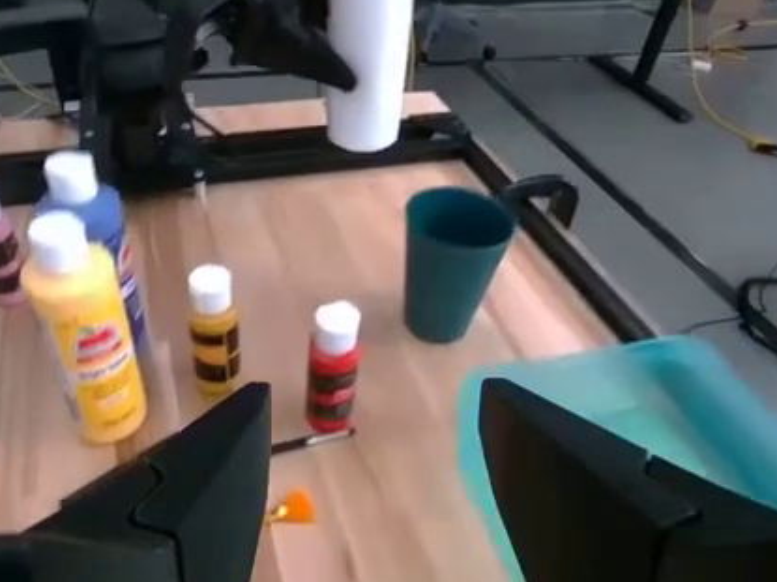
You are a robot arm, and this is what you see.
* **range to the red bottle located at column 339, row 317 from gripper tips:** 26.1 centimetres
* **the large yellow bottle located at column 68, row 276 sideways distance from gripper:** left: 15.0 centimetres
* **the blue bottle located at column 81, row 195 lateral offset from jaws:** left: 16.1 centimetres
* **the translucent green tray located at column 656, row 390 left/right of gripper:** right
* **the large yellow bottle located at column 68, row 276 ahead of fingertips along the gripper's axis:** 20.9 centimetres
